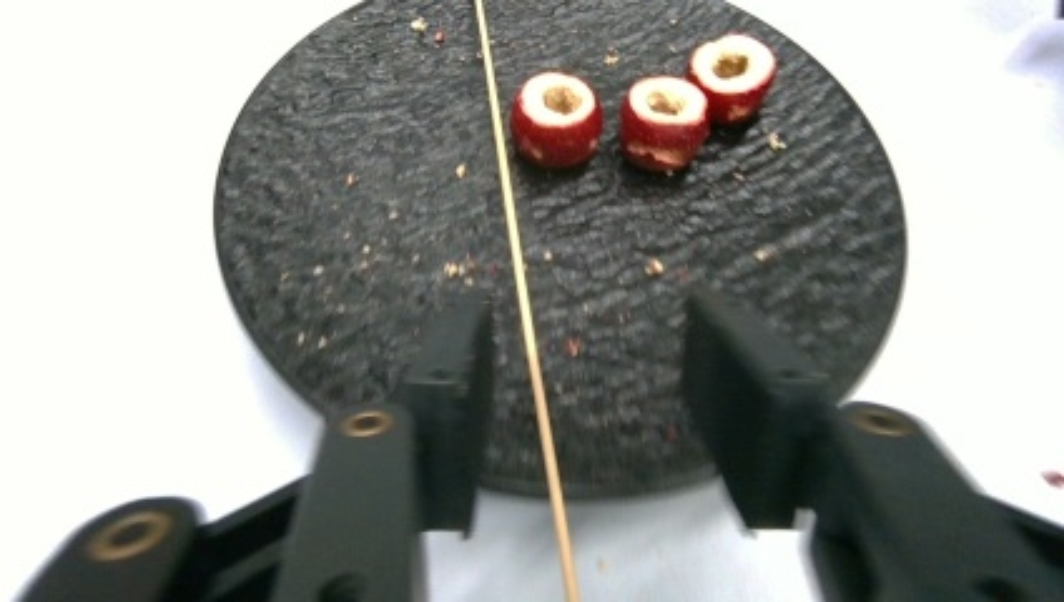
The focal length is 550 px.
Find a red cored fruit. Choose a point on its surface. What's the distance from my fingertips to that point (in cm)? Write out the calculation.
Where the fingertips would meet: pixel (578, 337), depth ~ 11.4 cm
Red cored fruit: pixel (555, 114), depth ~ 17.1 cm
Ahead = object depth - fingertip depth = 17.1 - 11.4 = 5.7 cm
Right of the fingertips ~ -0.2 cm
Down from the fingertips ~ -6.6 cm
Distance = sqrt(ahead**2 + right**2 + down**2) = sqrt(5.7**2 + (-0.2)**2 + (-6.6)**2) = 8.7 cm
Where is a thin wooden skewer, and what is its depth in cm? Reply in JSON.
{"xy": [533, 352], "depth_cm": 14.9}
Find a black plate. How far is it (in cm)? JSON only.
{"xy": [360, 232], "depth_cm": 16.3}
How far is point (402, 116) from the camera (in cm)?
18.8
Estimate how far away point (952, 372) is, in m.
0.165
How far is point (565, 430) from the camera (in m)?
0.133
